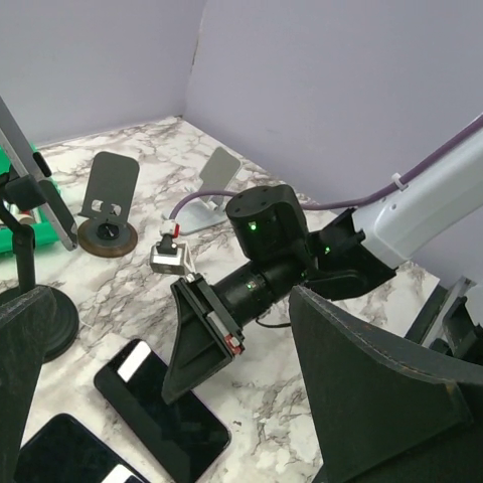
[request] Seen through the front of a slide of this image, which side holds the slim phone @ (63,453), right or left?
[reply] Left
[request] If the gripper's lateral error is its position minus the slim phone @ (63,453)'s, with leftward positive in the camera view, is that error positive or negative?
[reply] Negative
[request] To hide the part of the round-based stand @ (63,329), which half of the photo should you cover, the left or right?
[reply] Left
